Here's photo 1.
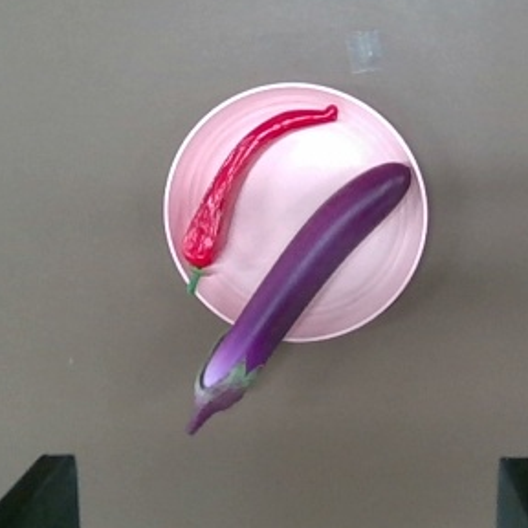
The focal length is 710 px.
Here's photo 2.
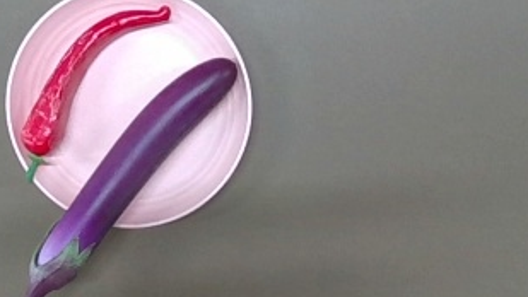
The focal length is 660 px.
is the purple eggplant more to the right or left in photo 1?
right

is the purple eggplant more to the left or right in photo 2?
left

